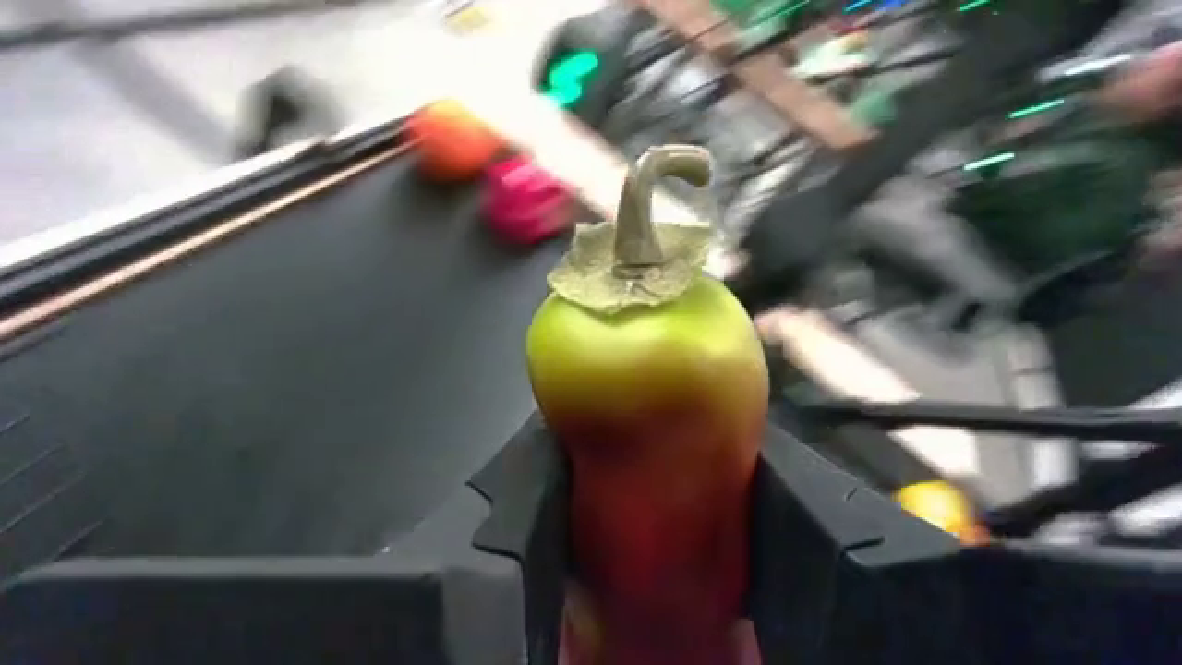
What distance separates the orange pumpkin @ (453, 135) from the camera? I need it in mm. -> Approximately 560 millimeters.
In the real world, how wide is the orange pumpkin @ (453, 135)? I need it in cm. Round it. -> Maybe 8 centimeters.
